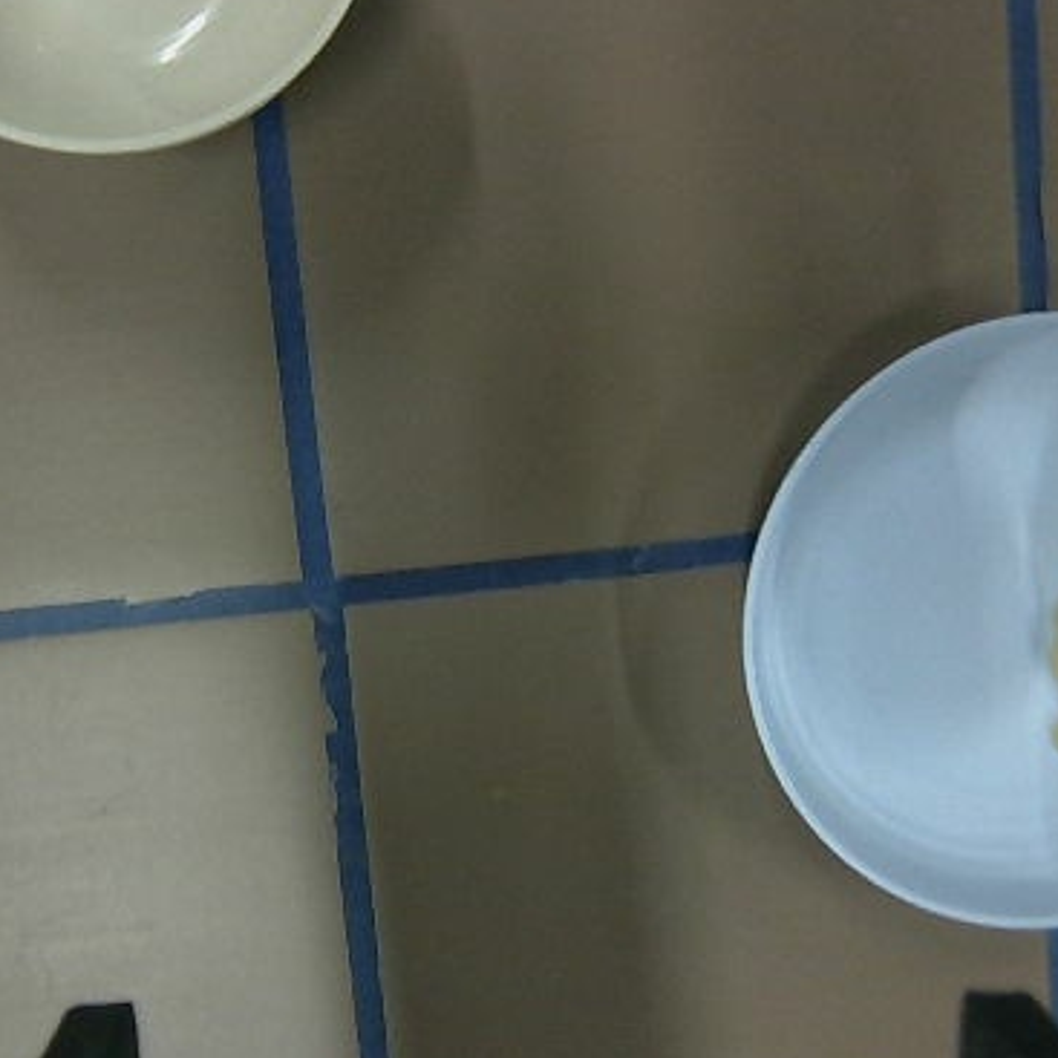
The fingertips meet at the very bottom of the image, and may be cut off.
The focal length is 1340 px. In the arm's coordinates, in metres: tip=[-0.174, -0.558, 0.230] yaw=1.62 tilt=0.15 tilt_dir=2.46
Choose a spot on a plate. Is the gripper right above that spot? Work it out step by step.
Plate: at (926, 526)
Spot straight below the gripper: (398, 718)
Gap right in the image ≈ 0.174 m
Gap up in the image ≈ 0.061 m
Image right, in the arm's axes = (cos(yaw), sin(yaw)) = (cos(1.62), sin(1.62)) = (-0.049, 0.999)
Image up, in the arm's axes = (-sin(yaw), cos(yaw)) = (-0.999, -0.049)
Move = gap right × image right + gap up × image up = 0.174 × (-0.049, 0.999) + 0.061 × (-0.999, -0.049) = (-0.069, 0.171) m
Goal = tip + move = (-0.174, -0.558) + (-0.069, 0.171) = (-0.243, -0.387) m
Distance to move = √((-0.069)² + 0.171²) = 0.184 m
Lined up (within 0.02 m)? 0.184 ≥ 0.02, so no
